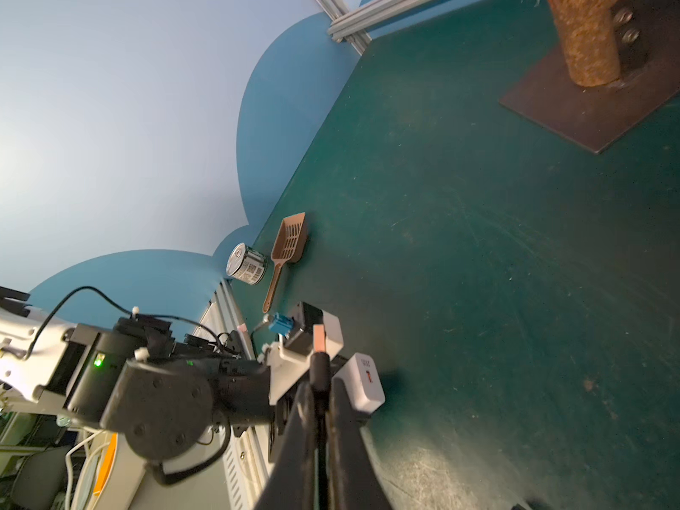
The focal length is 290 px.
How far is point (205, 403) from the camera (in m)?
0.20
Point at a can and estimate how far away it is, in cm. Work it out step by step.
Pixel: (245, 264)
Edge pixels: (229, 256), (265, 271)
Apparent size = √((265 - 229)² + (271 - 256)²) = 39 px
Real size ≈ 9.1 cm
Distance = focal length × real size / apparent size = 290 × 9.1 / 39 = 67.7 cm
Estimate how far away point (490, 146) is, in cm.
35.9
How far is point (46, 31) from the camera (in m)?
0.54
